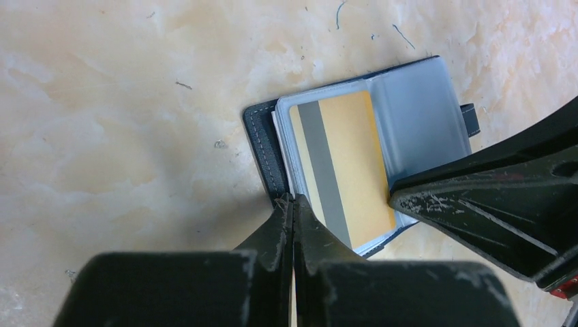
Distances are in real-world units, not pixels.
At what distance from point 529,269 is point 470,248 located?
0.027m

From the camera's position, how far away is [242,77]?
14.7cm

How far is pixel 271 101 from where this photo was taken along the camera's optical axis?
6.03 inches

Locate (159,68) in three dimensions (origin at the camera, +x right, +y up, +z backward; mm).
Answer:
(-59, 42, -129)

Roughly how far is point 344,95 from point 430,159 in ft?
0.254

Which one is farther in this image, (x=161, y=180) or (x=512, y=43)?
(x=512, y=43)

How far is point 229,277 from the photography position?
0.032m

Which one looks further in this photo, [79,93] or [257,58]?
[257,58]

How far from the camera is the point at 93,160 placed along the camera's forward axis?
0.117 meters

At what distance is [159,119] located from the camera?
0.129m

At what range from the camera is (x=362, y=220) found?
0.174 meters

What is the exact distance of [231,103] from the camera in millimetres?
144

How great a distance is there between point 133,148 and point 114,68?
0.034m

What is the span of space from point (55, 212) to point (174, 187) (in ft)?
0.142

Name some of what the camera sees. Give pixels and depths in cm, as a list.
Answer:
- card holder [262, 143]: 15.1 cm

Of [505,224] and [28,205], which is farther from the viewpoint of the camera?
[505,224]

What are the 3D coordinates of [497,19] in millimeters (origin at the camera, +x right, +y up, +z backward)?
(182, 128, -259)

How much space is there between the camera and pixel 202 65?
0.138 m
